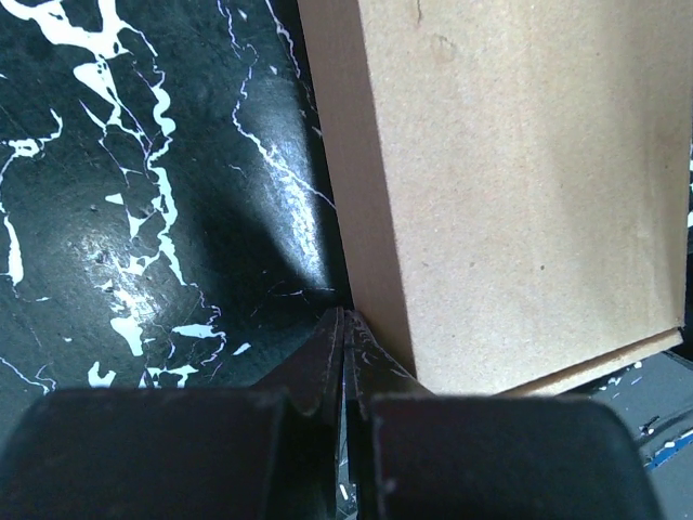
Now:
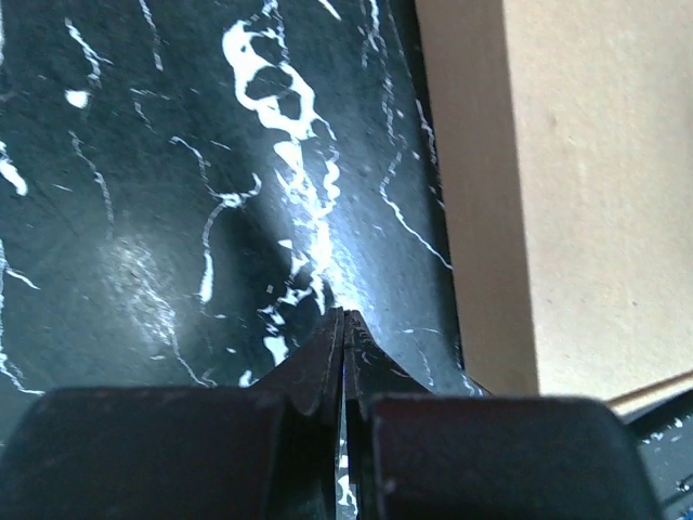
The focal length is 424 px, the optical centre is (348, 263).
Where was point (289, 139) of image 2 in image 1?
[92, 59]
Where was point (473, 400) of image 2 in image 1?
on the gripper
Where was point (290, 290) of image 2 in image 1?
[133, 258]
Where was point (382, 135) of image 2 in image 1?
[223, 46]
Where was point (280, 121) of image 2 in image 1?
[74, 35]
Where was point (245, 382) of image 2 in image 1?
[95, 376]
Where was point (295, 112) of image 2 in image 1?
[92, 20]
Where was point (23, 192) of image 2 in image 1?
out of view
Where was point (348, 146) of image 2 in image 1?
[176, 64]
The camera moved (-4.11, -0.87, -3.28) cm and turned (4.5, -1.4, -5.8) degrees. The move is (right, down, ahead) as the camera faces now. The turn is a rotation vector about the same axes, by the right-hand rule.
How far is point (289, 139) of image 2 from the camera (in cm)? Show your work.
In image 1: (92, 59)
Lens distortion: small
Corrected for the turn = (92, 59) rotated by (-4.5, 1.4, 5.8) degrees = (134, 78)
Shift in x = 134 - 289 = -155 px
Pixels from centre = 134 - 348 = -214 px
Depth = (focal length * move right - pixels from centre * move ahead) / shift = (424 * (-4.11) - (-214) * (-3.28)) / (-155) = (-1742.64 - 701.92) / (-155) = -2444.56 / (-155) = 15.8 cm
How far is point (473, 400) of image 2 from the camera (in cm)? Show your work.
In image 1: it moves with the camera, so can't triangulate
Depth by eye ~ 3.5 cm
